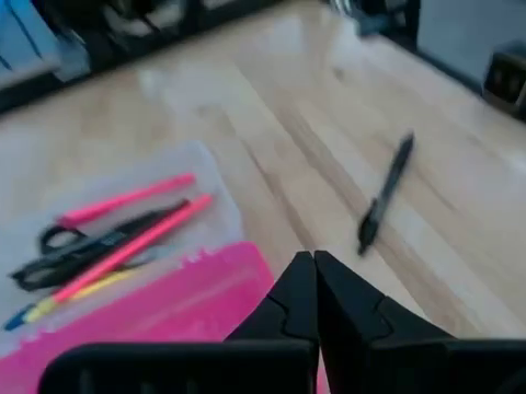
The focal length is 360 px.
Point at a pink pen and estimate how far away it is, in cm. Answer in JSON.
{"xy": [82, 215], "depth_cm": 33.7}
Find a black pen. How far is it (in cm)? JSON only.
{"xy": [367, 230], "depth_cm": 28.0}
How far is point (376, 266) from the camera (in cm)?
26.4
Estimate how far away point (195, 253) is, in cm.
26.7
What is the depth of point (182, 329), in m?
0.258
